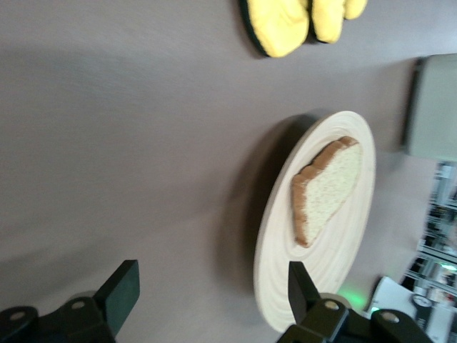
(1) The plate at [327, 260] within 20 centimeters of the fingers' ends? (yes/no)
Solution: no
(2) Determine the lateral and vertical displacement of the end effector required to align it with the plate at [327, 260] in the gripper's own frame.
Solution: 16.9 centimeters to the right; 10.5 centimeters down
